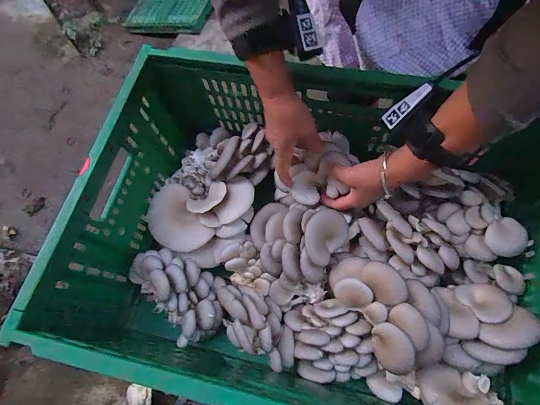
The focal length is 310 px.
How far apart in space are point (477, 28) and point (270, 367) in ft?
1.897

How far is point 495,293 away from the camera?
0.401m

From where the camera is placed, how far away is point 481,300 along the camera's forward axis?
39.8 centimetres

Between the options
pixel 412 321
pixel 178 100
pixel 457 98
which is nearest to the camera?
pixel 457 98

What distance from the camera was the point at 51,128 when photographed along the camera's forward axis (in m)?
1.242

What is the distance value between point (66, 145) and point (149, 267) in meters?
1.083

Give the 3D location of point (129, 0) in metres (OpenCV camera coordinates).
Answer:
(-0.708, -1.019, 1.573)

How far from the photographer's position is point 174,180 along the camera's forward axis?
52.8cm

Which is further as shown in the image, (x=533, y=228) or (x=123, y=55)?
(x=123, y=55)

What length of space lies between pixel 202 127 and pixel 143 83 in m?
0.187

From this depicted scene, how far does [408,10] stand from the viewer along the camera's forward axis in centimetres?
45.9

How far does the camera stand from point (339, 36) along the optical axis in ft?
1.704

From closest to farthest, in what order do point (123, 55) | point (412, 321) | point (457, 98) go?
point (457, 98), point (412, 321), point (123, 55)

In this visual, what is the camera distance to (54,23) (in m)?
1.482

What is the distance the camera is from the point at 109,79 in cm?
145.2

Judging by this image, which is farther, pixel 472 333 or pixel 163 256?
pixel 163 256

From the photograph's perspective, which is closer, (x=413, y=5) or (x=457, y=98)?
(x=457, y=98)

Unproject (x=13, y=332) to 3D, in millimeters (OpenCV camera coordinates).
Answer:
(-254, 129, 311)

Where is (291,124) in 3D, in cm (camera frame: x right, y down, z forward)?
(2.7, -9.4, 37.3)

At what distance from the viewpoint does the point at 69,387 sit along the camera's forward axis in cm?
85.1

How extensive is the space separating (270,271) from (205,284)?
9.9cm

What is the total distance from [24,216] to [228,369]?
102.9cm

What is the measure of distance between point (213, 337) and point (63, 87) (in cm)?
136.4
